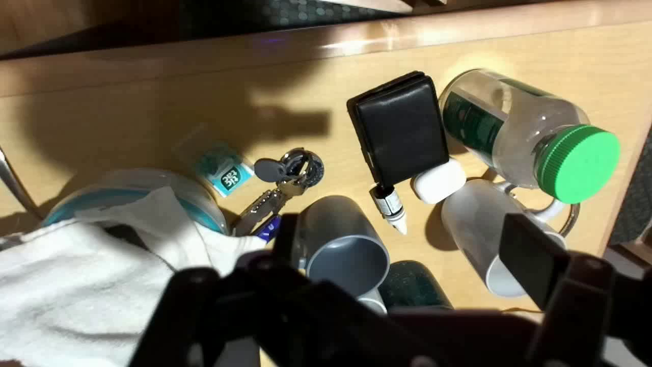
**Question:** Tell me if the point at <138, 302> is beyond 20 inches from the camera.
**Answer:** nope

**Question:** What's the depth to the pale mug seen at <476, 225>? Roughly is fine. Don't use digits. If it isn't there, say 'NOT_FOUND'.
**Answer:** sixteen inches

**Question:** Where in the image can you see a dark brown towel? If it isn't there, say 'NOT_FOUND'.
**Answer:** NOT_FOUND

